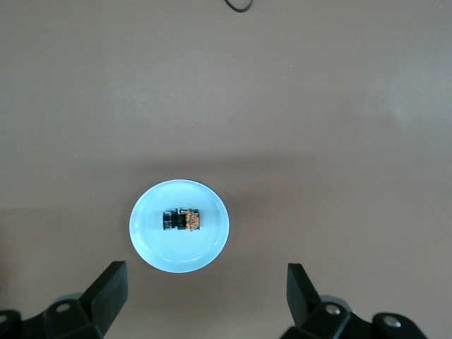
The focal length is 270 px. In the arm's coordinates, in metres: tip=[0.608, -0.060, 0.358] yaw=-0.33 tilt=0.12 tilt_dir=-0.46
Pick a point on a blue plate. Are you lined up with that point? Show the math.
Blue plate: at (163, 248)
Where the gripper would land: (197, 177)
Offset right in the picture ≈ -0.071 m
Offset up in the picture ≈ -0.139 m
Picture right, in the arm's axes = (cos(yaw), sin(yaw)) = (cos(-0.33), sin(-0.33)) = (0.946, -0.324)
Picture up, in the arm's axes = (-sin(yaw), cos(yaw)) = (0.324, 0.946)
Move = offset right * picture right + offset up * picture up = -0.071 * (0.946, -0.324) + (-0.139) * (0.324, 0.946) = (-0.112, -0.108) m
Target = tip + move = (0.608, -0.060) + (-0.112, -0.108) = (0.496, -0.168) m
Length of the move = sqrt((-0.112)^2 + (-0.108)^2) = 0.156 m
Lined up (within 0.02 m)? 0.156 >= 0.02, so no
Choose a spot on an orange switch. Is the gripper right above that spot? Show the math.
Orange switch: at (181, 219)
Where the gripper would land: (197, 177)
Offset right in the picture ≈ -0.032 m
Offset up in the picture ≈ -0.074 m
Picture right, in the arm's axes = (cos(yaw), sin(yaw)) = (cos(-0.33), sin(-0.33)) = (0.946, -0.324)
Picture up, in the arm's axes = (-sin(yaw), cos(yaw)) = (0.324, 0.946)
Move = offset right * picture right + offset up * picture up = -0.032 * (0.946, -0.324) + (-0.074) * (0.324, 0.946) = (-0.054, -0.060) m
Target = tip + move = (0.608, -0.060) + (-0.054, -0.060) = (0.554, -0.120) m
Length of the move = sqrt((-0.054)^2 + (-0.060)^2) = 0.081 m
Lined up (within 0.02 m)? 0.081 >= 0.02, so no
